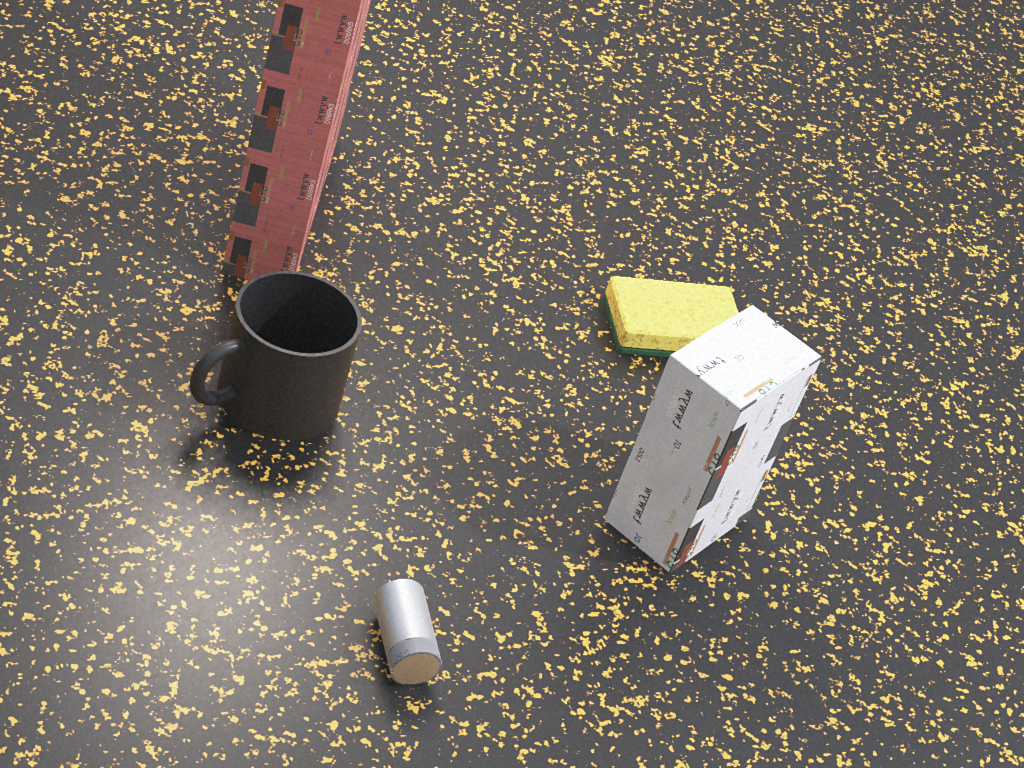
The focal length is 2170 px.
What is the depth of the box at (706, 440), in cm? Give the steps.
True size ≈ 18.6 cm
Edge pixels: (652, 557), (764, 315)
Size in the image = √((764 - 652)² + (557 - 315)²) = 267 px
Distance = focal length × true size / size in the image = 2170 × 18.6 / 267 = 151.2 cm
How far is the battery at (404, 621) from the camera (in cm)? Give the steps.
True size ≈ 6.8 cm
Edge pixels: (394, 580), (419, 683)
Size in the image = √((419 - 394)² + (683 - 580)²) = 106 px
Distance = focal length × true size / size in the image = 2170 × 6.8 / 106 = 139.2 cm
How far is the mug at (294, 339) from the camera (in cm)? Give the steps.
True size ≈ 11.8 cm
Edge pixels: (245, 427), (328, 281)
Size in the image = √((328 - 245)² + (427 - 281)²) = 168 px
Distance = focal length × true size / size in the image = 2170 × 11.8 / 168 = 152.4 cm
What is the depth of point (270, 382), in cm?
146.9
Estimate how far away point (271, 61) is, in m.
1.490
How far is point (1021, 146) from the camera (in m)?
2.039
